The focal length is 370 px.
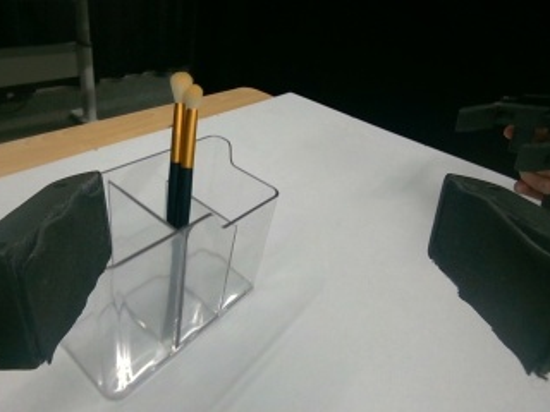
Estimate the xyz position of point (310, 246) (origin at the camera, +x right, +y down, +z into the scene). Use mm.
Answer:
(31, 36, 339)

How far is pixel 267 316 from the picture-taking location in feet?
0.864

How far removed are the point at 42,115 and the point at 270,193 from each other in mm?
1975

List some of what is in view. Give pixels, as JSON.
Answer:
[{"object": "clear divided holder", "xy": [176, 277]}]

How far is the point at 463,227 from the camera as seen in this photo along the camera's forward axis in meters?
0.089

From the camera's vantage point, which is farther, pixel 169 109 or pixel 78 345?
pixel 169 109

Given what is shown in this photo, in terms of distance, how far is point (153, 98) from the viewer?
7.278 ft

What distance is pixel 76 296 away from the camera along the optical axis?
7.7cm

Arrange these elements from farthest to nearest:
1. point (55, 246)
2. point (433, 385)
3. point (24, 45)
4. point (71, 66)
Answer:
point (24, 45)
point (71, 66)
point (433, 385)
point (55, 246)

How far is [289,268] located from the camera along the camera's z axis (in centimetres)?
30.9

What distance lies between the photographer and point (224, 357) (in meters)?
0.230

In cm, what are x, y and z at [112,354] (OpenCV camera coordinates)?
(-7.7, 7.1, 17.0)

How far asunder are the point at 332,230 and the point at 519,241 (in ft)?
0.952

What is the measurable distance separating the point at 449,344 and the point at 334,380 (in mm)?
100

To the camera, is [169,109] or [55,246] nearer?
[55,246]

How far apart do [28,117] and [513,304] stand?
2.129 m

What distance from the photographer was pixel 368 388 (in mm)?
235

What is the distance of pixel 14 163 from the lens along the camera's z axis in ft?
1.228
